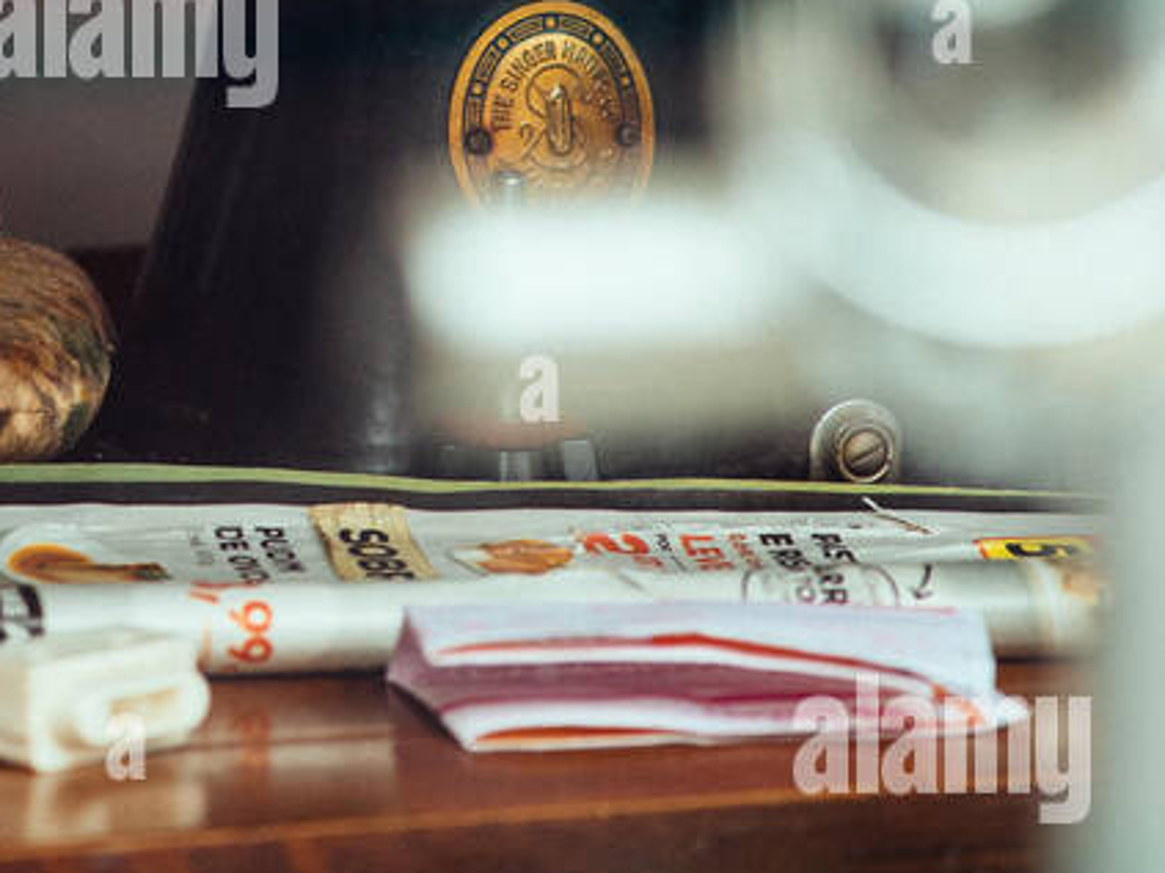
(1) What depth would a depth sensor at the camera report for the folded newspaper?
Solution: approx. 81.9 cm
(2) Please tell me the depth of the surface at [659, 56] as seen from the camera.
Solution: approx. 89.3 cm
(3) Depth to the stacked paper @ [689, 670], please.
Solution: approx. 76.6 cm
(4) Q: distance between the folded newspaper @ [469, 543] and the stacked paper @ [689, 670]?
Solution: approx. 6.2 cm
(5) What depth does the camera see the surface at [483, 287] at?
Solution: approx. 88.0 cm
(6) Work out which of the surface at [695, 841] and the surface at [1089, 326] is closer to the camera.
Solution: the surface at [1089, 326]
(7) What is the Euclidean distance between the surface at [1089, 326] and the surface at [695, 841]?
Solution: approx. 35.7 cm
